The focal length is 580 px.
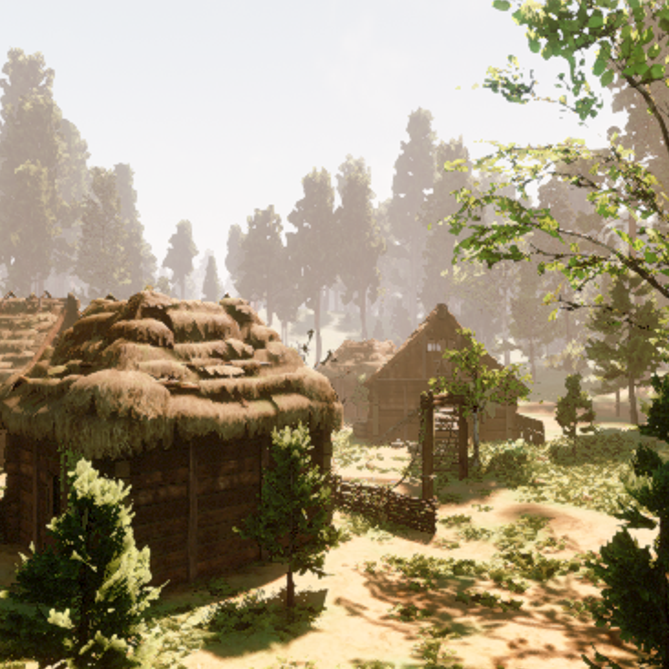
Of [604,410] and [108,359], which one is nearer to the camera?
[108,359]

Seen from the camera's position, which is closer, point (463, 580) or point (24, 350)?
point (463, 580)

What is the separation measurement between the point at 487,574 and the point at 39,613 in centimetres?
1036

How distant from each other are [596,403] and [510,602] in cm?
4214

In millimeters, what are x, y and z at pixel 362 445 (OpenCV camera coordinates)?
(1551, 6094, 31508)

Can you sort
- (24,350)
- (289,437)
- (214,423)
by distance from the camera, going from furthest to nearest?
1. (24,350)
2. (214,423)
3. (289,437)

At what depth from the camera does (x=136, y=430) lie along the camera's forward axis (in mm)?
11490

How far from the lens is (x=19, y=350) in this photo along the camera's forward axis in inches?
1077

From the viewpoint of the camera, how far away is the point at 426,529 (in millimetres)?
17106

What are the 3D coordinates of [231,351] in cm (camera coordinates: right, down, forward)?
(-255, 47, 1443)

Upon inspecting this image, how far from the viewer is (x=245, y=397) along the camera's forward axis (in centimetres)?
1375

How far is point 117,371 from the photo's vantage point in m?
12.1

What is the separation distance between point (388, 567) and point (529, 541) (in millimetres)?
4250

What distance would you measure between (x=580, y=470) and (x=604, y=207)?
14.3 metres

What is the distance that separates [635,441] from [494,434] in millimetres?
8578

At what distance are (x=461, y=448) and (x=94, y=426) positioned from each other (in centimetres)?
1496

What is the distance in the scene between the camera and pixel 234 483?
13.7 metres

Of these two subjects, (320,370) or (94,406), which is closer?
(94,406)

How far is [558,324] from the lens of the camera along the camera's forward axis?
231ft

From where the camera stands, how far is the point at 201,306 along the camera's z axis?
14.9 meters

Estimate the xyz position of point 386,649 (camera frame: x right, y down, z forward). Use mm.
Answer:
(920, 5565, 10045)

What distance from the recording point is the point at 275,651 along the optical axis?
32.1ft

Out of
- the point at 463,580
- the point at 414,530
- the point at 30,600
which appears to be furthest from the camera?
the point at 414,530
